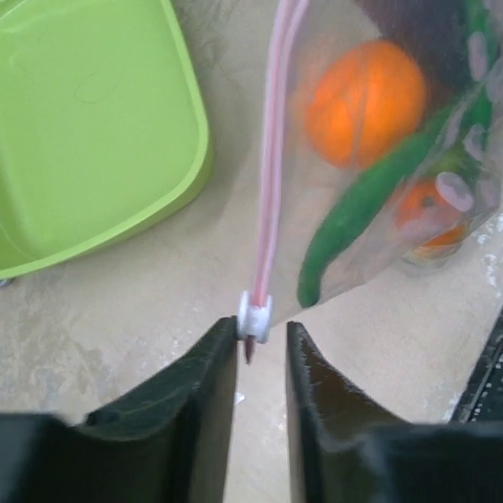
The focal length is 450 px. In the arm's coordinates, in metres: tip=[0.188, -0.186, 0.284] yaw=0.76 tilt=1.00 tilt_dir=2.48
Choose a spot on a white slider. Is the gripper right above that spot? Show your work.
White slider: pixel (256, 315)
Where the gripper would land: (261, 328)
Offset right in the image ≈ 0.002 m
Offset up in the image ≈ 0.004 m
Image right, in the arm's axes = (cos(yaw), sin(yaw)) = (cos(0.76), sin(0.76)) = (0.725, 0.689)
Image up, in the arm's axes = (-sin(yaw), cos(yaw)) = (-0.689, 0.725)
Move = offset right × image right + offset up × image up = 0.002 × (0.725, 0.689) + 0.004 × (-0.689, 0.725) = (-0.001, 0.004) m
New position = tip + move = (0.188, -0.186) + (-0.001, 0.004) = (0.187, -0.182) m
Length of the move = √((-0.001)² + 0.004²) = 0.004 m
Lined up (within 0.02 m)? 0.004 < 0.02, so yes
